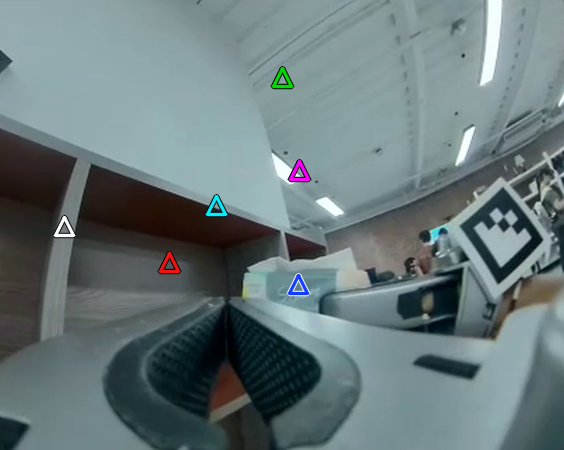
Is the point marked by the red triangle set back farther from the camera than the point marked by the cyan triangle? Yes
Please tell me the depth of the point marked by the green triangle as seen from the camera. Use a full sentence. The point marked by the green triangle appears at a camera distance of 1681 mm.
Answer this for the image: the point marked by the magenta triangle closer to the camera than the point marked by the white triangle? No
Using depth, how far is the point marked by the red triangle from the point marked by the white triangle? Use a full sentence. The segment joining the point marked by the red triangle and the point marked by the white triangle has a length of 224 mm.
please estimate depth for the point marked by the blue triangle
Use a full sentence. The range from the camera to the point marked by the blue triangle is 199 mm.
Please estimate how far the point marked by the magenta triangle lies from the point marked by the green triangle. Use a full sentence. From the point marked by the magenta triangle to the point marked by the green triangle it is 1731 mm.
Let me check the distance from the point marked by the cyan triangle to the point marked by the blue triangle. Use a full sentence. Measured in 3D, the distance from the point marked by the cyan triangle to the point marked by the blue triangle is 126 mm.
